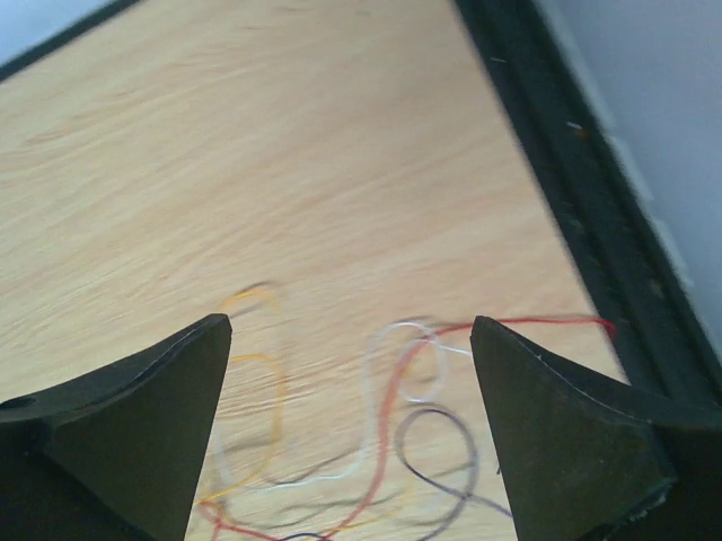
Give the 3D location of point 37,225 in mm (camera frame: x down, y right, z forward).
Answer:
(-43, -296, 398)

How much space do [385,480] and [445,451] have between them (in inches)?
1.88

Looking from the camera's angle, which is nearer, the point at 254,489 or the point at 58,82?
the point at 254,489

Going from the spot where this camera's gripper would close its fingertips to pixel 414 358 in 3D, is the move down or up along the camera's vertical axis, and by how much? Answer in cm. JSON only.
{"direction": "down", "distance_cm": 4.3}

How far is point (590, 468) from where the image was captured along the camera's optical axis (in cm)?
7.6

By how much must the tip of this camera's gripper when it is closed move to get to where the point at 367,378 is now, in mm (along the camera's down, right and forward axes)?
(58, 8, 171)

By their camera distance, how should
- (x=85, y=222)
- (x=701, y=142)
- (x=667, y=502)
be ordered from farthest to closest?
(x=85, y=222) > (x=701, y=142) > (x=667, y=502)

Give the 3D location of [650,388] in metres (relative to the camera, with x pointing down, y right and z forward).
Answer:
(0.078, 0.195, 0.298)

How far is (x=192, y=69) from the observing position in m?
0.376

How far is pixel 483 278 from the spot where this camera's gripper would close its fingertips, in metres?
0.182

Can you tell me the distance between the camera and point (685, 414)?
0.072m

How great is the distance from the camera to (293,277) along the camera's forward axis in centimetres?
33.9

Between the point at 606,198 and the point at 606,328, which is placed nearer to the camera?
the point at 606,328

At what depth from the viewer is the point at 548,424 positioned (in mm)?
92

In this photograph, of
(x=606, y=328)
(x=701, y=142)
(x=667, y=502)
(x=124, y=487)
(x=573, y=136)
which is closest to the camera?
(x=667, y=502)

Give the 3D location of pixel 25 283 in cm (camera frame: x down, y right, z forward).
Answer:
(0.9, -30.6, 39.6)

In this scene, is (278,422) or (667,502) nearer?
(667,502)

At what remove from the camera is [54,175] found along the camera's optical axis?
39.9 centimetres

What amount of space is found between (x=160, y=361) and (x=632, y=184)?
356 millimetres

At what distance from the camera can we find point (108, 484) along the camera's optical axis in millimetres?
76

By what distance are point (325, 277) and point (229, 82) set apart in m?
0.185

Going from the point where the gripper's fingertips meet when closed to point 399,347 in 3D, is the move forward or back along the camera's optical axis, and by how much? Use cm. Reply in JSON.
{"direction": "forward", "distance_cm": 16.8}

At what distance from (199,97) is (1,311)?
0.266 meters

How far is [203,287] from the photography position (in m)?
0.356

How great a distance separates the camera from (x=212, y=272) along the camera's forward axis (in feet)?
1.165

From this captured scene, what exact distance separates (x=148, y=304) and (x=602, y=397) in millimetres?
362

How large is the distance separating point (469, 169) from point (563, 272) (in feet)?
0.314
